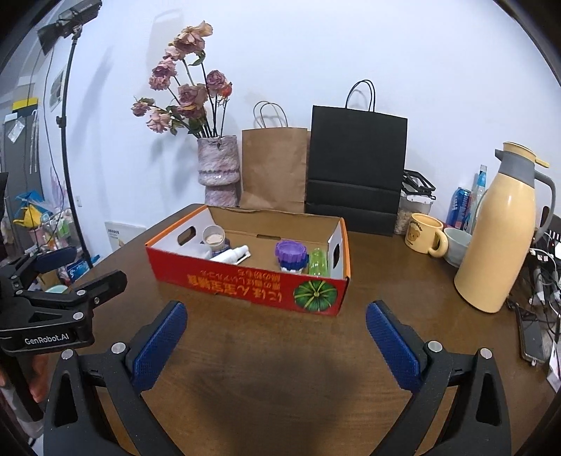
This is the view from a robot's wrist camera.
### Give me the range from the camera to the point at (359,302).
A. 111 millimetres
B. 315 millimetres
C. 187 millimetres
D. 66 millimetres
B

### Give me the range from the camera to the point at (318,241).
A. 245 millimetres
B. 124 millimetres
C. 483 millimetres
C

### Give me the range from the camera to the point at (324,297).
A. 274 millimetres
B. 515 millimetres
A

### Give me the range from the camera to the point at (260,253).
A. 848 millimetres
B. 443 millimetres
B

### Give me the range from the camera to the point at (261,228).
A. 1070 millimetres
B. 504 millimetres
B

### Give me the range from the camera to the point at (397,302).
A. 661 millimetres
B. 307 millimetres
B

